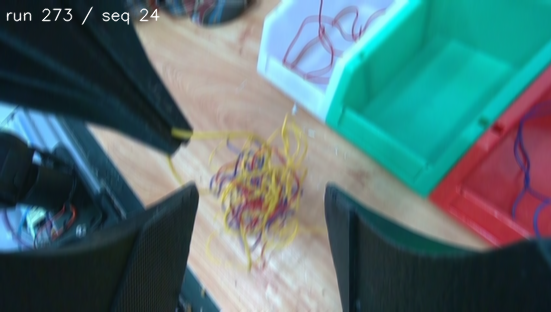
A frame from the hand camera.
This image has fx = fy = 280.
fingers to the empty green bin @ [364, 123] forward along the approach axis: 11 cm
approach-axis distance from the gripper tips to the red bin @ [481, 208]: 2 cm
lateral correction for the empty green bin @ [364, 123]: right 9 cm
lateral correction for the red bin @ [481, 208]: right
